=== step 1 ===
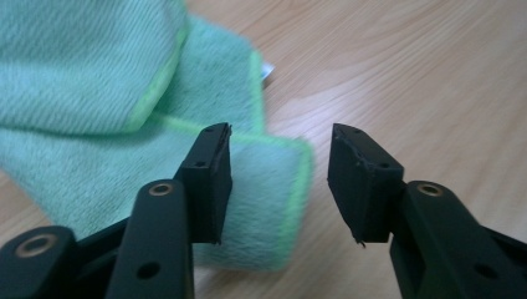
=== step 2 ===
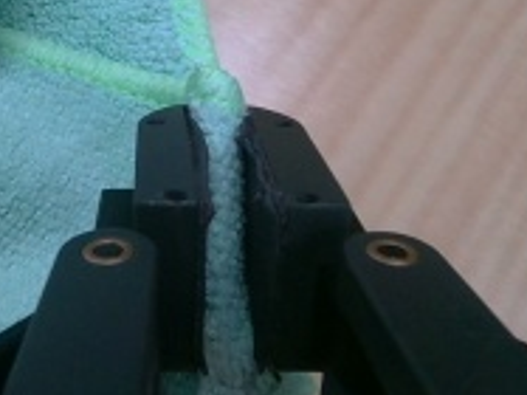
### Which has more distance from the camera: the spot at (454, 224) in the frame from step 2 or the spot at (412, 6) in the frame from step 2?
The spot at (412, 6) in the frame from step 2

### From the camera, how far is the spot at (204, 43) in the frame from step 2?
5in

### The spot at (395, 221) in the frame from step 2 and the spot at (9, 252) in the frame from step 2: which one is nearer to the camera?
The spot at (9, 252) in the frame from step 2

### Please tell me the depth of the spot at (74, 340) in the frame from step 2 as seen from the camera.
2in

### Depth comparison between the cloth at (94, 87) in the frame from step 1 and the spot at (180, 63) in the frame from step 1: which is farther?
The spot at (180, 63) in the frame from step 1

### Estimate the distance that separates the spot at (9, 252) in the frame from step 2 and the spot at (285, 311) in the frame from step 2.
2in

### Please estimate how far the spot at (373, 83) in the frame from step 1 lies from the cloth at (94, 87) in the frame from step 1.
6in

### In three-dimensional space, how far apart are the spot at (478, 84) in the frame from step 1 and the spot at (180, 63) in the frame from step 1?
7in

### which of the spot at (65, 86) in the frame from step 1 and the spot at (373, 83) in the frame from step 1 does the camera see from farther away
The spot at (373, 83) in the frame from step 1

